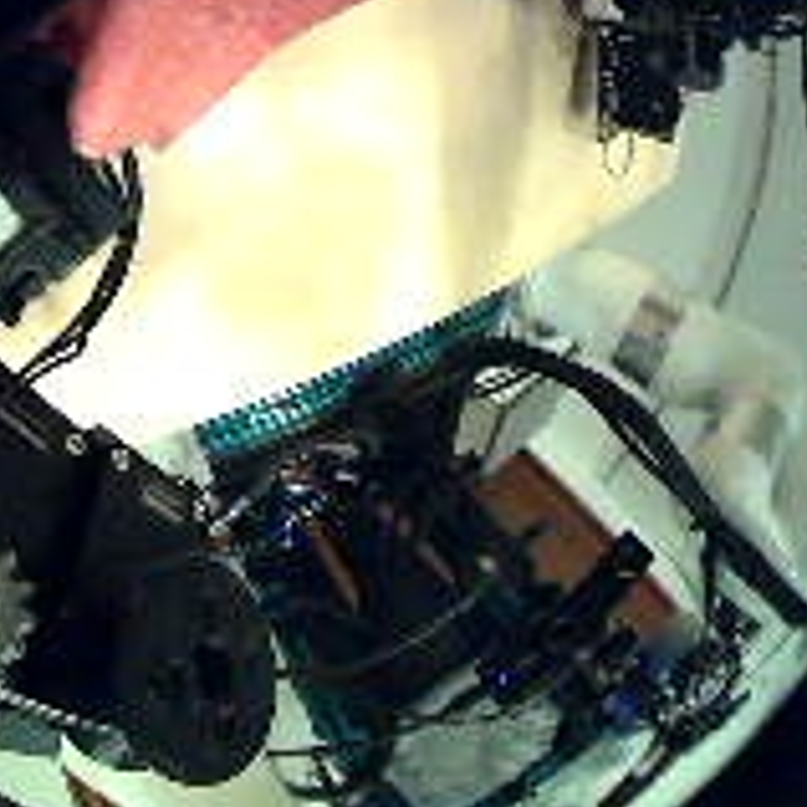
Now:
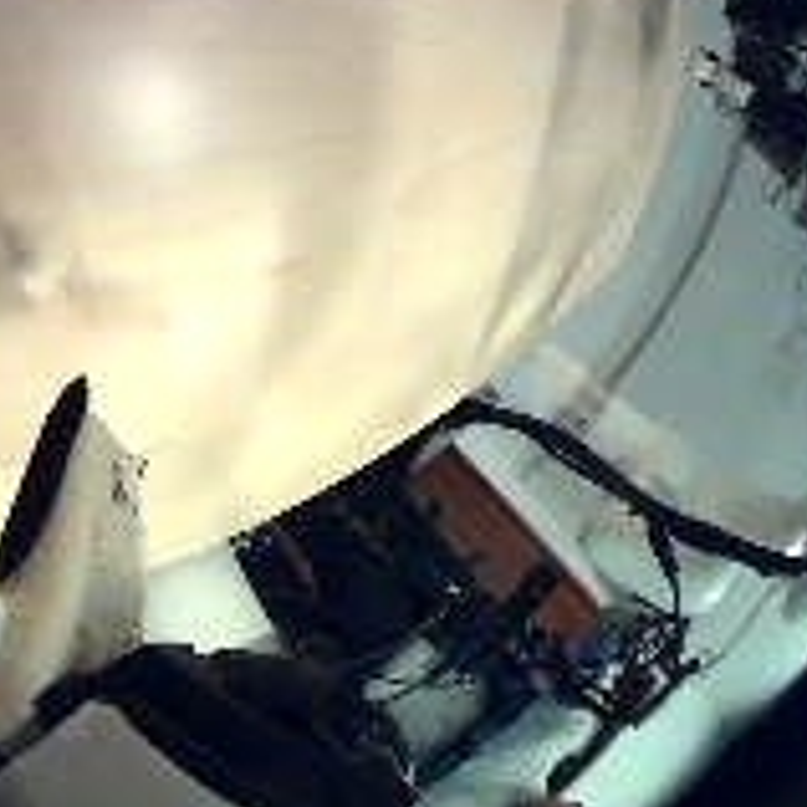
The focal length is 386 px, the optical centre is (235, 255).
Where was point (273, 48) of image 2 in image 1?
out of view
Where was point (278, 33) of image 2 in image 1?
out of view
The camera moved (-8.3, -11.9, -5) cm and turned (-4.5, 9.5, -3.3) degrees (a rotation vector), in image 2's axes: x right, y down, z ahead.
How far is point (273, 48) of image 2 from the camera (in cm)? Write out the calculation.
Same point in image 1: out of view, so can't triangulate
Estimated depth ~ 8.0 cm
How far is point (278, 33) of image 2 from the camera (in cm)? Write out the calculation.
Same point in image 1: out of view, so can't triangulate
Estimated depth ~ 7.8 cm
